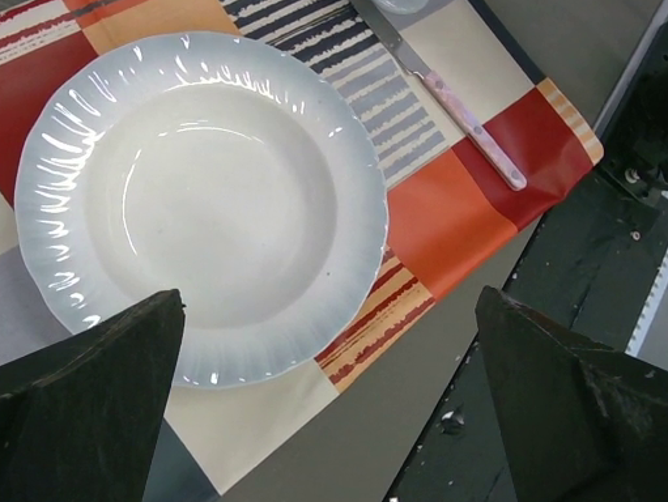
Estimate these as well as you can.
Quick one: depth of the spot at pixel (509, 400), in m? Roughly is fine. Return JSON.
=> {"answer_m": 0.12}
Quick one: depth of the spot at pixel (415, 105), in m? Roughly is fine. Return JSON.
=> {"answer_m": 0.39}
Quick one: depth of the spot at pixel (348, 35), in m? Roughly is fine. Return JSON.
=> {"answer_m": 0.38}
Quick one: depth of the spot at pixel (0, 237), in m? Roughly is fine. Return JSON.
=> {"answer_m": 0.29}
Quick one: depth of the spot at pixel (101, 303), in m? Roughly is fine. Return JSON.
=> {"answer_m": 0.27}
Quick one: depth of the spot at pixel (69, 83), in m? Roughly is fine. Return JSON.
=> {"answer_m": 0.27}
